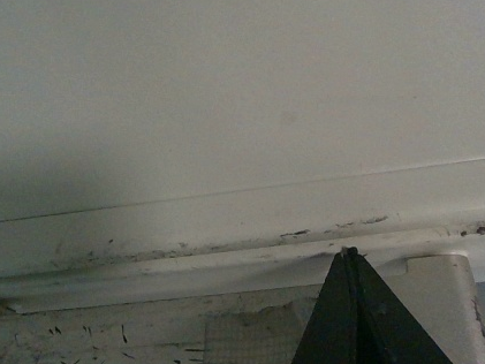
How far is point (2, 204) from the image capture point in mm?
120

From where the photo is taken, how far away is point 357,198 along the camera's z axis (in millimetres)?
97

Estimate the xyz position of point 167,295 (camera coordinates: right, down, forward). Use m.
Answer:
(-0.017, 0.026, 0.111)

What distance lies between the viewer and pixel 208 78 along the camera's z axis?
0.419 feet

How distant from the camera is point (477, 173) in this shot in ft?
0.306

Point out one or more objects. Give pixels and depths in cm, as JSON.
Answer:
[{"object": "handle", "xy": [155, 345], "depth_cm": 10.6}]

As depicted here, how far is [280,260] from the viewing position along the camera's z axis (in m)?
0.099

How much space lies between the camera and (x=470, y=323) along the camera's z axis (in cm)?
9.0

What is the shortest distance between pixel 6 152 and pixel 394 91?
104mm

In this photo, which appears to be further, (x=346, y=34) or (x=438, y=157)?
(x=346, y=34)

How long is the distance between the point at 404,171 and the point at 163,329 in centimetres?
6.4

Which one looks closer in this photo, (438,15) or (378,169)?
(378,169)

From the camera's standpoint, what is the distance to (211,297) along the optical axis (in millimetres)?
109

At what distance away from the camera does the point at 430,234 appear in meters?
0.094

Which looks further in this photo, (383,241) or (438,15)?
(438,15)

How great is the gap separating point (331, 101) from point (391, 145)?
0.020 metres

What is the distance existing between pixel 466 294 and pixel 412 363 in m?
0.035

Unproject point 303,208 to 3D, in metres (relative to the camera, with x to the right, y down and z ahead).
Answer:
(0.013, 0.006, 0.099)
